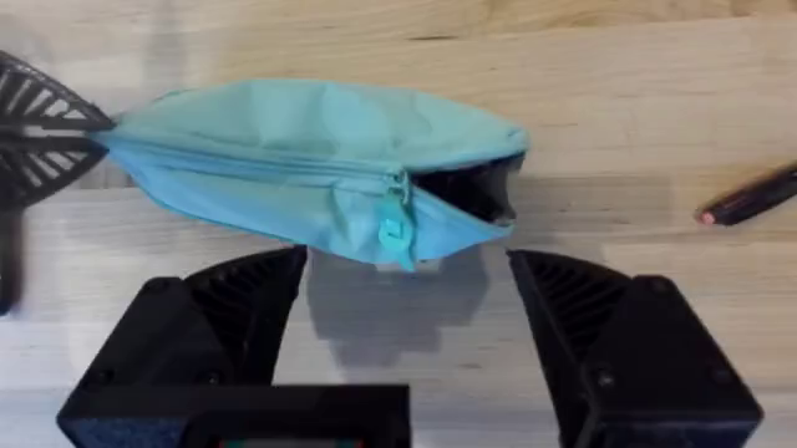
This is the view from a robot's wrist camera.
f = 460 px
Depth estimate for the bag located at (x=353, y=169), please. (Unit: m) About 0.223 metres.
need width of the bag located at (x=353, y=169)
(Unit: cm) About 8.4 centimetres.
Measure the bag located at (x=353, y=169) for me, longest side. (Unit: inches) About 7.6 inches.
